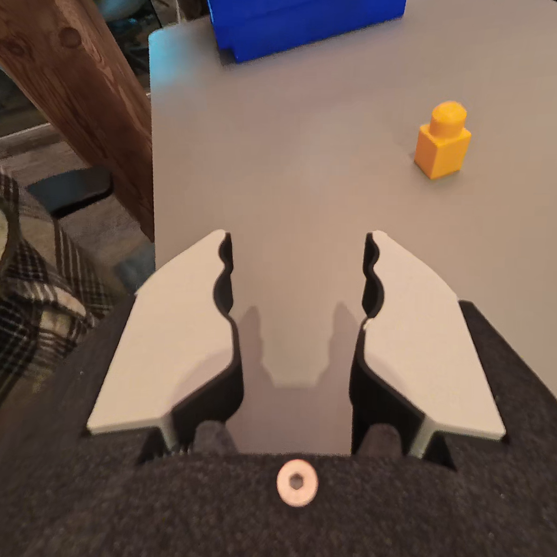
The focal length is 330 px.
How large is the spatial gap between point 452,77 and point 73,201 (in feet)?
1.72

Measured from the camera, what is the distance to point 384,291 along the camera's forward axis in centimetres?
9.3

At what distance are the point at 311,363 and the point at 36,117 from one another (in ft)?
9.05

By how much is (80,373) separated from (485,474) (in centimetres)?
7.9

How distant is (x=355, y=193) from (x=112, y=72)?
0.67 metres

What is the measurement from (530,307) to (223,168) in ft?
1.02

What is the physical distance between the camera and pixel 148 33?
2.17 metres

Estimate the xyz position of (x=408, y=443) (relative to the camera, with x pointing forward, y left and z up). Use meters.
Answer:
(0.067, -0.027, -0.033)

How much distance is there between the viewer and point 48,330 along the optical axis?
0.26 m

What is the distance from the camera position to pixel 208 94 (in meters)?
0.45

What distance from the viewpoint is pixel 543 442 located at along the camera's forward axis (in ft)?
0.19

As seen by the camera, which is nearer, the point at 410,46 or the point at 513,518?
the point at 513,518

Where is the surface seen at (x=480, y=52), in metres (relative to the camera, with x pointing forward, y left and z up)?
(0.375, -0.256, 0.286)

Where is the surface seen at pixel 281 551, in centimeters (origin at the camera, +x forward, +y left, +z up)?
(4.5, -0.1, -3.5)

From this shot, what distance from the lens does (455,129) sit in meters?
0.25

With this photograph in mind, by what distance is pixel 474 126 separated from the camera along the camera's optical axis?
31.2 centimetres

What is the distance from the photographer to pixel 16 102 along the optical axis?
92.70 inches

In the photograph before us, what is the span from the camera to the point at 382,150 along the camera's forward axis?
0.32 m

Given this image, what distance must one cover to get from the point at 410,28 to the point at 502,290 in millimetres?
430
